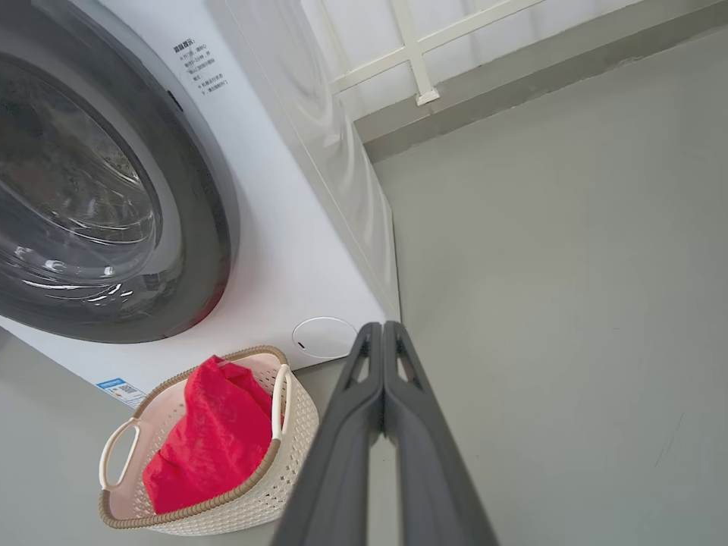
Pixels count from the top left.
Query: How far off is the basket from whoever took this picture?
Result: About 48.9 cm.
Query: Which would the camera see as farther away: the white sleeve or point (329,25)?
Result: I can't see the white sleeve here.
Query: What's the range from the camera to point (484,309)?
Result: That's 59.8 cm.
